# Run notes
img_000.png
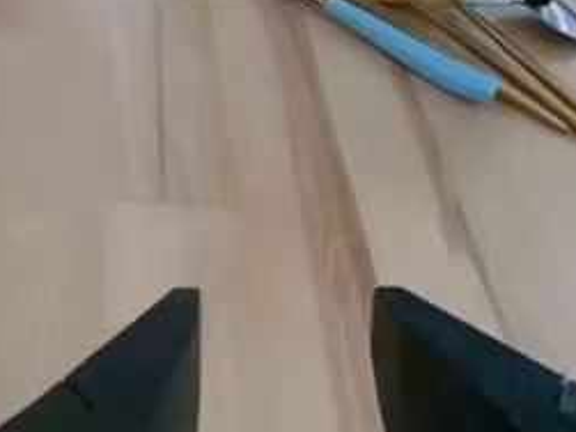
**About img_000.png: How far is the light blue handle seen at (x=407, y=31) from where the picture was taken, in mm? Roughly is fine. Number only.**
353

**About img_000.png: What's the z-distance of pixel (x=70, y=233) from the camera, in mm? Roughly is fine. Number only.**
219

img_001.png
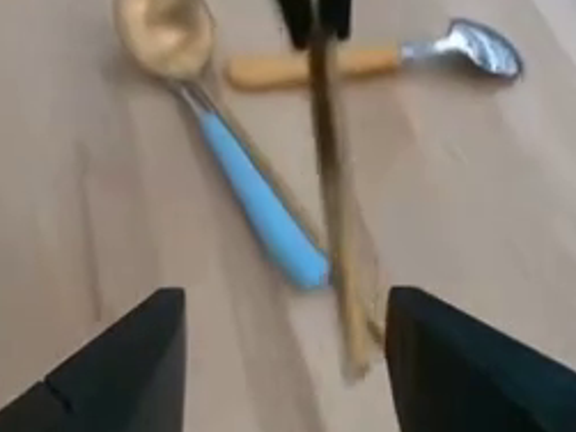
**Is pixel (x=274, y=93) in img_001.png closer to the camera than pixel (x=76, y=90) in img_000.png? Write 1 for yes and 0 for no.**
0

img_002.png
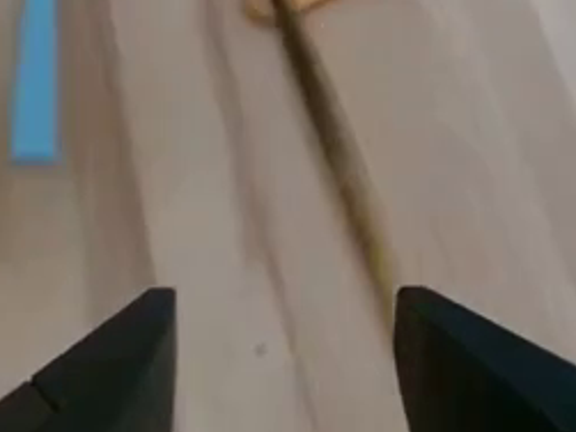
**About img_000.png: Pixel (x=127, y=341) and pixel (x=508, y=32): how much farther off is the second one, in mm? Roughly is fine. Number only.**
318

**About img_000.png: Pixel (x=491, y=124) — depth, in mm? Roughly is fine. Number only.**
340

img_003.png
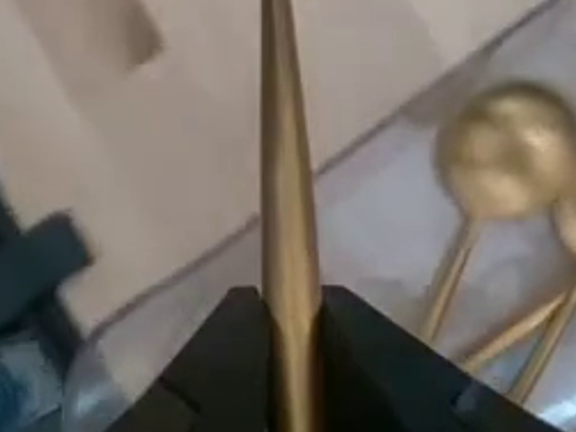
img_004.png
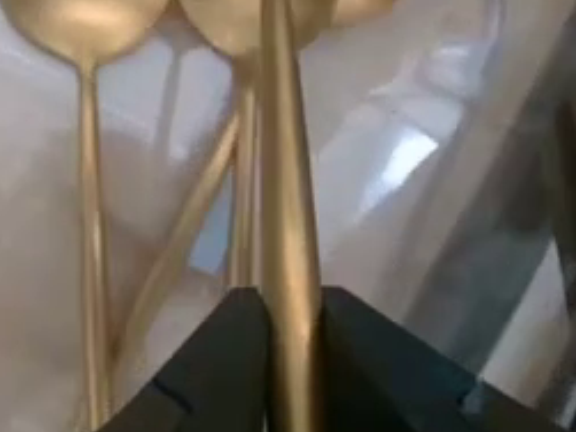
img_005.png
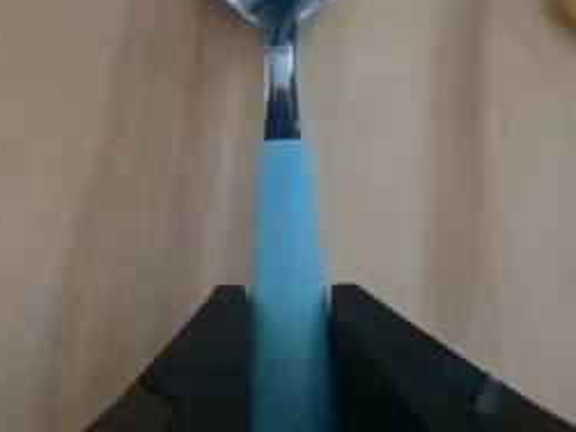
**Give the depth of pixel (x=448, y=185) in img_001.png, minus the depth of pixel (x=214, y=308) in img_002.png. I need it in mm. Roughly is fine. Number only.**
106

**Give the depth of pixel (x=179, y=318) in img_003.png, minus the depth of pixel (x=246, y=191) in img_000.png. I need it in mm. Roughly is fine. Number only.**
44

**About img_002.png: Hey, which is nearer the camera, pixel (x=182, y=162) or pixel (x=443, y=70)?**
pixel (x=182, y=162)

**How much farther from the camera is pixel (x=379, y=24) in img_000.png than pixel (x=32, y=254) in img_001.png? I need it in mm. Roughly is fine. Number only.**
82

